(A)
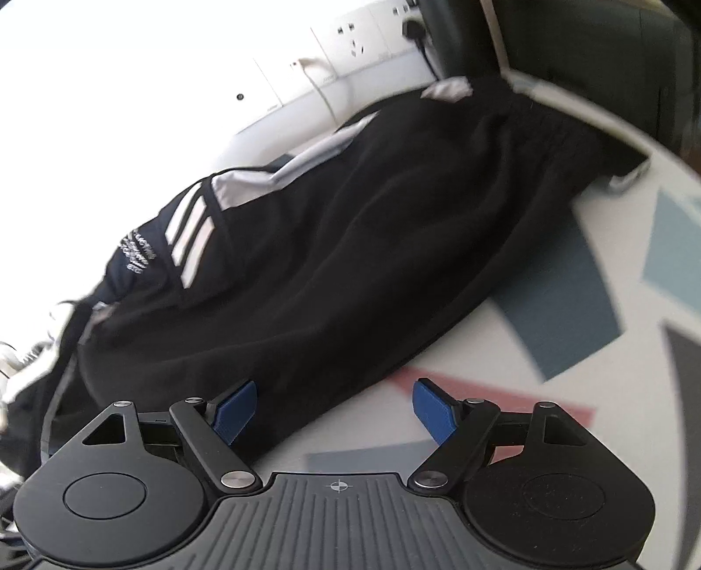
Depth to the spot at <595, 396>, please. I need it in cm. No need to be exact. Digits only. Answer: 12
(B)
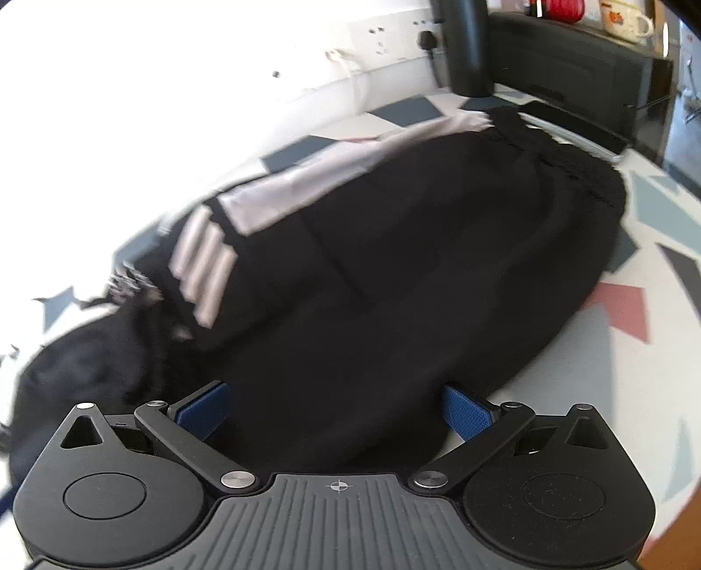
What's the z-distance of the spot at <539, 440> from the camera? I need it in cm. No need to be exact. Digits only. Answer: 8
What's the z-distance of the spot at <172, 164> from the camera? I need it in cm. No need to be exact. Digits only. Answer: 41
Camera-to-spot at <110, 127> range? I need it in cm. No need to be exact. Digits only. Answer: 33
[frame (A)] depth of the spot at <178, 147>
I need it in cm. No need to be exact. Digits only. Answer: 40
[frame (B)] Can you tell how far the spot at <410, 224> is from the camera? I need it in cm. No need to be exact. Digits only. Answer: 24
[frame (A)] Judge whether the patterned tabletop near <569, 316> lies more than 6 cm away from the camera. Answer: yep
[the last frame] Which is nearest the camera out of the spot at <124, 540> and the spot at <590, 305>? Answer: spot at <124, 540>
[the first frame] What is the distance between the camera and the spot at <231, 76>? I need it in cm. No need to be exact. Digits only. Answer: 34
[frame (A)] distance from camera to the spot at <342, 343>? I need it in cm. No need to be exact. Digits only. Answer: 17
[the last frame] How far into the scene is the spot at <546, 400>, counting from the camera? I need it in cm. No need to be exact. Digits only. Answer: 16
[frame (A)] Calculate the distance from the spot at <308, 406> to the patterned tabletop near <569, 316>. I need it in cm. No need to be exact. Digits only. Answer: 15
